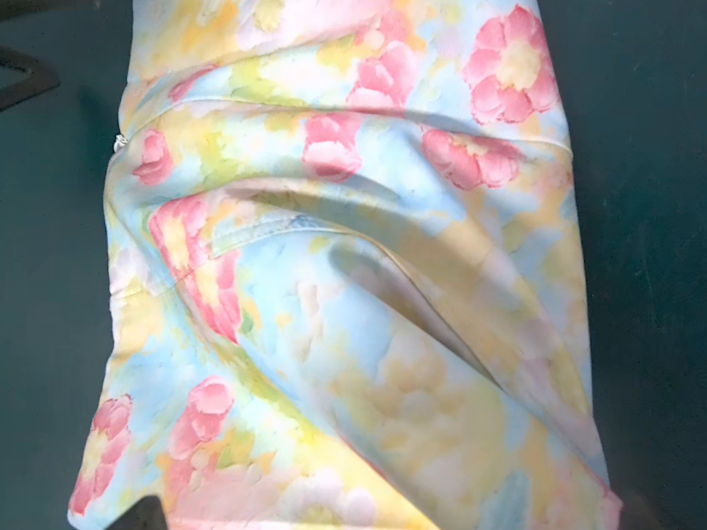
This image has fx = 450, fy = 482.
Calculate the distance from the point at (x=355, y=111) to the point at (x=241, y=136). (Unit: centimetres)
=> It's about 5.4 centimetres.
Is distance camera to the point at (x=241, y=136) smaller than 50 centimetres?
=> yes
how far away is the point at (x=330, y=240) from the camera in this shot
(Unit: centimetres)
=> It's about 15.4 centimetres away.
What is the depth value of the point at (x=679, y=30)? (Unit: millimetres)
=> About 195 millimetres.
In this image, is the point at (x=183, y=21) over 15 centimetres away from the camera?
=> yes
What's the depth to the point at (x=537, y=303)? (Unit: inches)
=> 6.6 inches or so.
